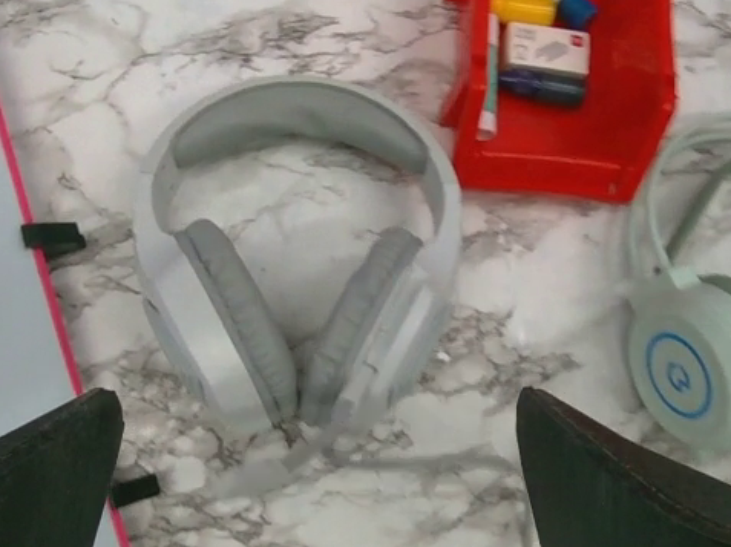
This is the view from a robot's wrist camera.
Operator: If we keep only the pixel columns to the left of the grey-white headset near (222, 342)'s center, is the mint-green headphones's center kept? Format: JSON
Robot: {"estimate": "no"}
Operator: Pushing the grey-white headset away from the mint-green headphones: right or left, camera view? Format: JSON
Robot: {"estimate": "left"}
